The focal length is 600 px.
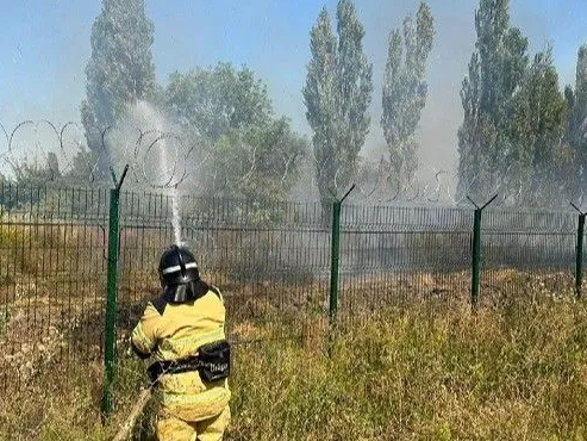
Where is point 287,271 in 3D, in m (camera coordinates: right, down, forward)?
(-0.07, 0.57, 6.74)

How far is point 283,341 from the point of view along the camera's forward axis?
20.1ft

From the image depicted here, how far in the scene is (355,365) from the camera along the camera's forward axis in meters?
5.72

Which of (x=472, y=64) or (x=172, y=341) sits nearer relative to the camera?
(x=172, y=341)

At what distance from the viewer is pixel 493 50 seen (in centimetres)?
2920

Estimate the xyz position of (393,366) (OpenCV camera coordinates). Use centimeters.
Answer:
(93, 136, 562)

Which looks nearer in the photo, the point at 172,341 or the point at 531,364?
the point at 172,341

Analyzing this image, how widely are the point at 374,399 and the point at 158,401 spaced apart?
2070 millimetres

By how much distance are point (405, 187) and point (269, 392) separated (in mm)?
4847

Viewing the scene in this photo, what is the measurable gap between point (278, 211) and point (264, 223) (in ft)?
0.80

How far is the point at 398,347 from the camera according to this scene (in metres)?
6.11

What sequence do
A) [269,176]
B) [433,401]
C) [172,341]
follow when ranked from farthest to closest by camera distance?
[269,176]
[433,401]
[172,341]

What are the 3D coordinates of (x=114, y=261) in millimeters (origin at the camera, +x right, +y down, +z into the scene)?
(-1345, 310, 4547)

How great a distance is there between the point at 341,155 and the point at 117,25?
1149 centimetres

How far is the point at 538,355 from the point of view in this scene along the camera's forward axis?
5.96m

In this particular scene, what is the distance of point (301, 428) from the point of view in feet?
13.9

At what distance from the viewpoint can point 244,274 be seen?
250 inches

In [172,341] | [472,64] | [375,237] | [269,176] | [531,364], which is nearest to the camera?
[172,341]

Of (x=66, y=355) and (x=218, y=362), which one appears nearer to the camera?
(x=218, y=362)

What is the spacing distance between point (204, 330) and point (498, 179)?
27.2m

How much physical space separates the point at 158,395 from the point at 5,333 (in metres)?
2.66

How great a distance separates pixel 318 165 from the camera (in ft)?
90.9

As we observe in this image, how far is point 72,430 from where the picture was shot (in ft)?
12.7
